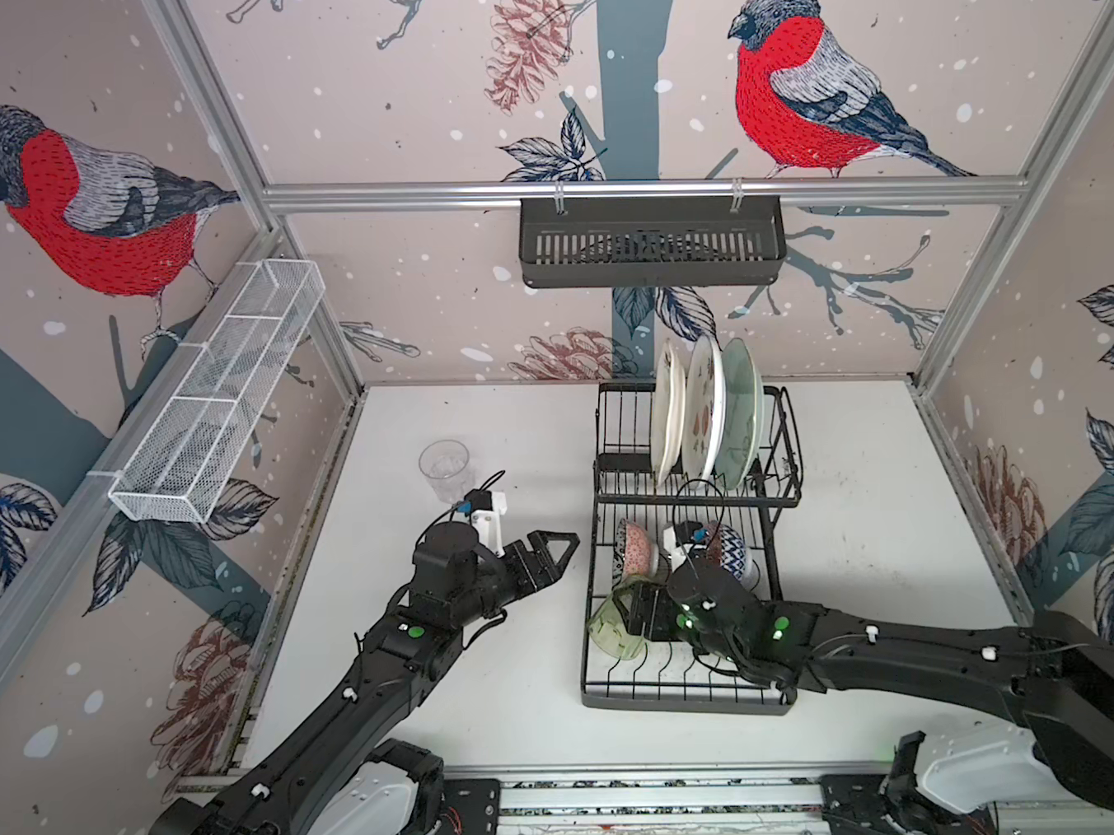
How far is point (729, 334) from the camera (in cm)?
120.6
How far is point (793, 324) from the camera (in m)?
1.18
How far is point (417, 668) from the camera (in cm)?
57.0
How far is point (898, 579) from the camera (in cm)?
95.2
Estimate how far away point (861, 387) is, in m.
1.23
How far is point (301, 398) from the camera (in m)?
1.12
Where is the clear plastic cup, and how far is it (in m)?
(448, 464), 1.067 m
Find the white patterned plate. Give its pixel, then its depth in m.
(707, 442), 0.690 m
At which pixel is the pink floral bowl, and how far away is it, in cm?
(638, 543), 86.7 cm
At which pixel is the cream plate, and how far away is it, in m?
(667, 412), 0.694 m
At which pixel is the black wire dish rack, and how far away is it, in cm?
(704, 473), 71.7 cm
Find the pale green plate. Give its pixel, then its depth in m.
(744, 437), 0.706 m
